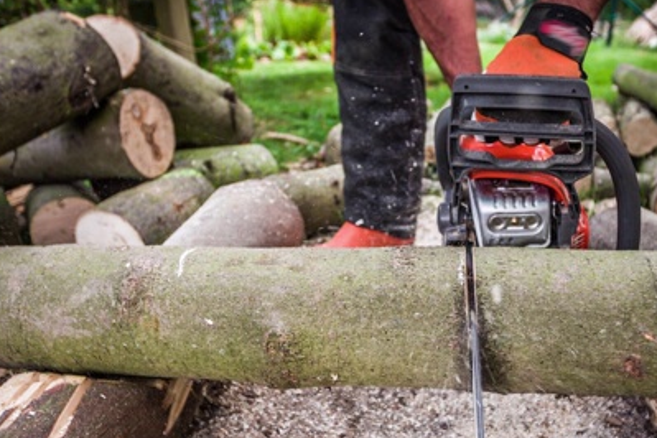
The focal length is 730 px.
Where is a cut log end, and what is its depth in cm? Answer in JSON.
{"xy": [147, 132], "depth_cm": 140.7}
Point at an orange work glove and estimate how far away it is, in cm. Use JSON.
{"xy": [547, 43], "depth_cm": 77.4}
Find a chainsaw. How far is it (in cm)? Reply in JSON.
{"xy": [521, 190], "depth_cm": 78.4}
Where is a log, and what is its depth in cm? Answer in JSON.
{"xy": [91, 147], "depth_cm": 138.4}
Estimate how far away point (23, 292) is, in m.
0.78
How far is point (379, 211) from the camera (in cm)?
101.5
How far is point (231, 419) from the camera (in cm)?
91.3
